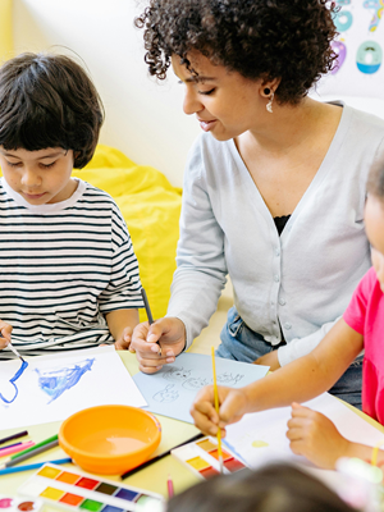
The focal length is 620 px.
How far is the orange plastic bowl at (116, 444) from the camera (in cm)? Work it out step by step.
Edges: (58, 438), (160, 438)
True span across the line of sight ≈ 12.8 cm
Apparent span = 160 − 58 = 102 px
Depth = focal length × true span / apparent span = 620 × 12.8 / 102 = 77.8 cm
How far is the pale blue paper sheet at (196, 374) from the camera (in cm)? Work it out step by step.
Edges: (150, 411), (262, 365)
True span across the line of sight ≈ 18.2 cm
Apparent span = √((262 − 150)² + (411 − 365)²) = 121 px
Depth = focal length × true span / apparent span = 620 × 18.2 / 121 = 93.3 cm
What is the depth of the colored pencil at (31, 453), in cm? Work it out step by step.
Edges: (5, 464), (58, 439)
True span across the line of sight ≈ 7.2 cm
Apparent span = √((58 − 5)² + (464 − 439)²) = 59 px
Depth = focal length × true span / apparent span = 620 × 7.2 / 59 = 75.7 cm
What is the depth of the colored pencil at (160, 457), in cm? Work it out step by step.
Edges: (120, 478), (203, 433)
True span across the line of sight ≈ 11.2 cm
Apparent span = √((203 − 120)² + (478 − 433)²) = 94 px
Depth = focal length × true span / apparent span = 620 × 11.2 / 94 = 73.9 cm
